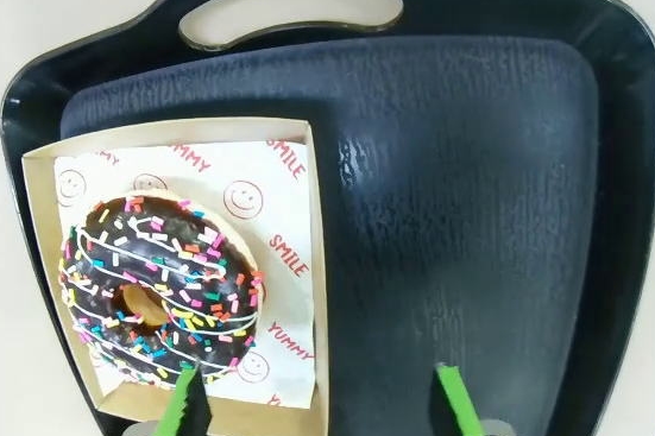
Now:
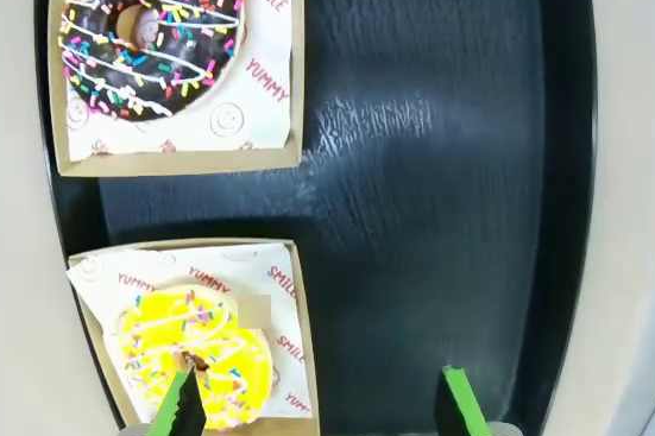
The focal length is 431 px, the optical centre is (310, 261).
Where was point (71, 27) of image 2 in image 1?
[74, 303]
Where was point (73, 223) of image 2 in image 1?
[114, 426]
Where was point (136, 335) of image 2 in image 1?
out of view
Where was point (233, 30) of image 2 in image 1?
[250, 325]
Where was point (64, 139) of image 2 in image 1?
[93, 377]
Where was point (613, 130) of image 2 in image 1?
[637, 348]
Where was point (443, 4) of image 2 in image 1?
[482, 256]
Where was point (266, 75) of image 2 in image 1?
[288, 337]
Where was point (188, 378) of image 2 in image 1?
on the gripper
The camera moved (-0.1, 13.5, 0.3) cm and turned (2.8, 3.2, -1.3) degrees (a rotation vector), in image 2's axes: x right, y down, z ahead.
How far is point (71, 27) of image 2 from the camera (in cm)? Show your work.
In image 1: (74, 303)
Lens distortion: too large to triangulate
Estimated depth ≈ 16.1 cm
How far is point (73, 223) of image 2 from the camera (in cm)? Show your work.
In image 1: (114, 426)
Lens distortion: too large to triangulate
Estimated depth ≈ 22.4 cm
